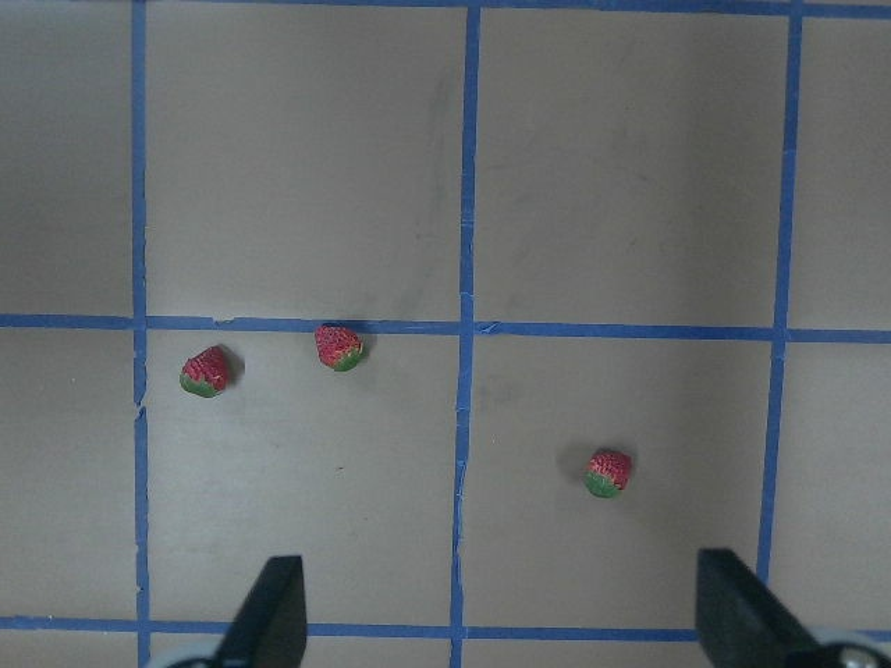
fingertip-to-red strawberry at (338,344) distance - 31 centimeters.
